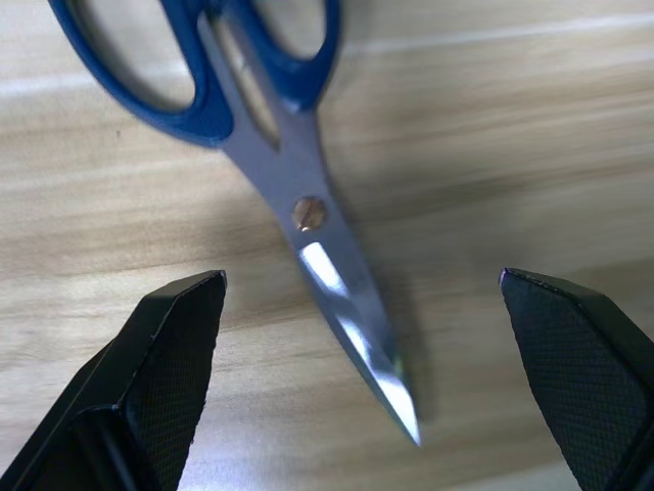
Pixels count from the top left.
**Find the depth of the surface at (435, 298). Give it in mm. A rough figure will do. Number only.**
125

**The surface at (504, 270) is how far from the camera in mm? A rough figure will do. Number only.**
103

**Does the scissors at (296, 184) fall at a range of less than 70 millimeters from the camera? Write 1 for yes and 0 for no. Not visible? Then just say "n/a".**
0

